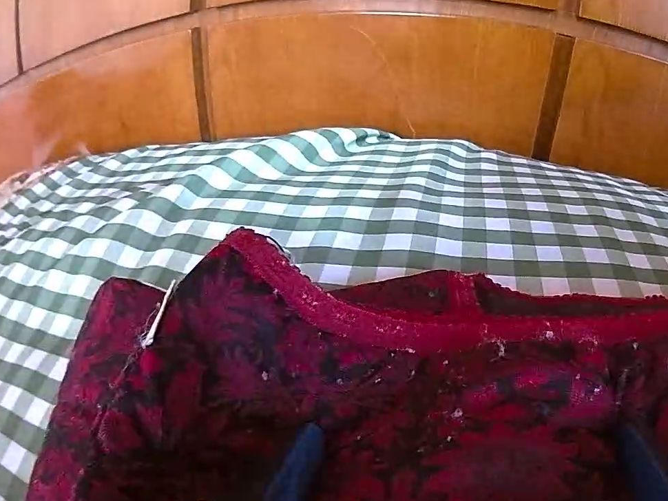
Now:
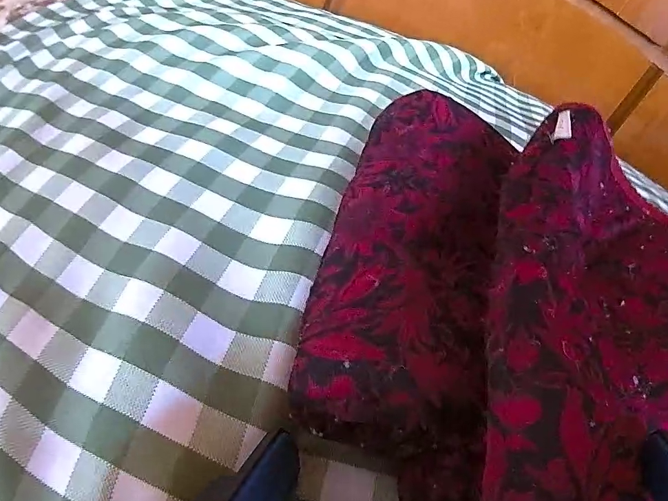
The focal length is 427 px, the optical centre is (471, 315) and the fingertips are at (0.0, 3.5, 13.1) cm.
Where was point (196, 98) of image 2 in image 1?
[26, 330]
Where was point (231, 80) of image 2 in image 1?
[51, 298]
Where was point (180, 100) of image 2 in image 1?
[16, 337]
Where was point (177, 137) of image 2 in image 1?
[5, 385]
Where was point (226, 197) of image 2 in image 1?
[22, 445]
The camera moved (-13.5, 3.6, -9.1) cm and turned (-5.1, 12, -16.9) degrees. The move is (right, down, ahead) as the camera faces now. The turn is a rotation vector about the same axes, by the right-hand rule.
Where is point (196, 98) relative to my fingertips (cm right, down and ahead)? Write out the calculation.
In image 1: (26, 330)
Lens distortion: too large to triangulate
Depth by eye ≈ 17.6 cm
Right of the camera ≈ -15.1 cm
Down from the camera ≈ -11.9 cm
From the fingertips = (right, down, depth) - fingertips = (-15.1, -11.9, 17.6) - (0.0, 3.5, 13.1) = (-15.1, -15.4, 4.5) cm
Is that point where the fingertips would close? no
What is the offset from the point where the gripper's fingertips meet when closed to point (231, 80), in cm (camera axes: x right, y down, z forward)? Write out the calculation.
In image 1: (51, 298)
Lens distortion: too large to triangulate
Depth by eye ≈ 19.7 cm
Right of the camera ≈ -14.3 cm
Down from the camera ≈ -14.0 cm
From the fingertips = (right, down, depth) - fingertips = (-14.3, -14.0, 19.7) - (0.0, 3.5, 13.1) = (-14.3, -17.5, 6.6) cm
Is that point where the fingertips would close? no
